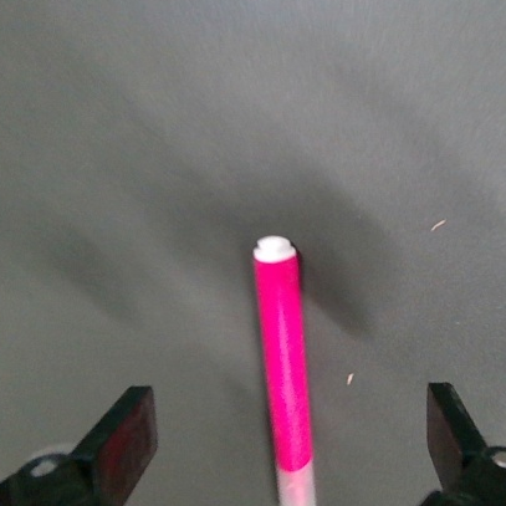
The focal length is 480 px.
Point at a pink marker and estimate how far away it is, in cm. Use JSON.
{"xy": [279, 311], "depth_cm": 17.3}
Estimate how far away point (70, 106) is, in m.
0.169
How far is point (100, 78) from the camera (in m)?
0.165
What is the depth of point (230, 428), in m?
0.203
